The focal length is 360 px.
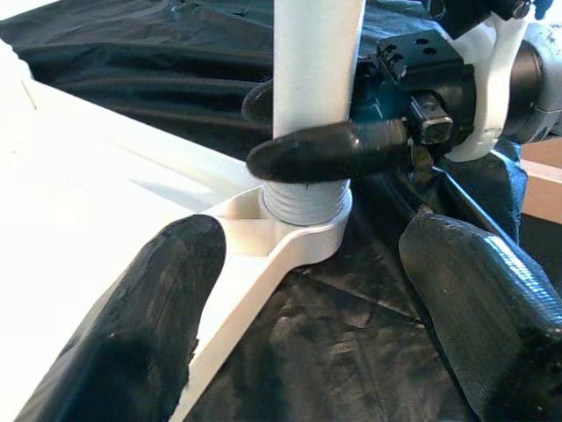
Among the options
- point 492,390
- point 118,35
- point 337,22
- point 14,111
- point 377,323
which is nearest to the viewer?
point 492,390

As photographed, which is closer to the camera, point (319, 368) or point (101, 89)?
point (319, 368)

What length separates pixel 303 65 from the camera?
151 mm

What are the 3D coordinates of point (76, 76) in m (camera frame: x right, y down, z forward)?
(-0.203, -0.126, 0.340)

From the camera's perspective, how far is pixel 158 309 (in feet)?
0.202

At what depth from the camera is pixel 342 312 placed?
0.640 ft

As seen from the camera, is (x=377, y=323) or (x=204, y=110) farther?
(x=204, y=110)

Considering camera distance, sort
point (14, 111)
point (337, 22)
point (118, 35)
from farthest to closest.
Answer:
1. point (118, 35)
2. point (14, 111)
3. point (337, 22)

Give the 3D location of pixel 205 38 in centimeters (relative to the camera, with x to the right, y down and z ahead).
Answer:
(-9.6, -19.5, 41.1)

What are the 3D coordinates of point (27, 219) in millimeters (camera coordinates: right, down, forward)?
(-165, 7, 224)

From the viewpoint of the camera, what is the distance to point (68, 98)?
270 mm

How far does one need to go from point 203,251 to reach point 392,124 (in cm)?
10.9

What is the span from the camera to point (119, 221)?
0.731 ft

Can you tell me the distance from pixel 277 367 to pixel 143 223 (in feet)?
0.386

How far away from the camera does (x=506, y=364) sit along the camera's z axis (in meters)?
0.061

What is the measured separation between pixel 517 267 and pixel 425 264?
0.025m

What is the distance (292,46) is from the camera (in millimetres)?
149

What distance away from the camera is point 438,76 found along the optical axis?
15.3cm

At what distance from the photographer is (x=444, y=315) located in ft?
0.258

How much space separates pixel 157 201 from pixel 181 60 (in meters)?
0.192

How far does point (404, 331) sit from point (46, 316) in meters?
0.183

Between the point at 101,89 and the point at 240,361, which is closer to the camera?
the point at 240,361

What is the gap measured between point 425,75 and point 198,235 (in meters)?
0.123
